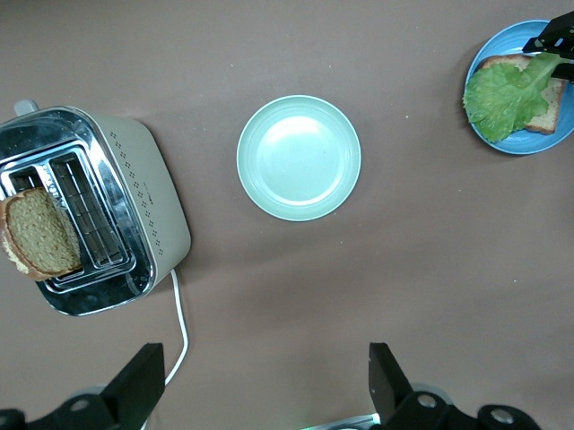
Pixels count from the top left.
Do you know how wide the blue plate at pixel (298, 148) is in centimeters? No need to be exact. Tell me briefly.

About 20cm.

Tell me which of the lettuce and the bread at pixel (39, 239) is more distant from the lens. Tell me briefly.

The lettuce, I'd say.

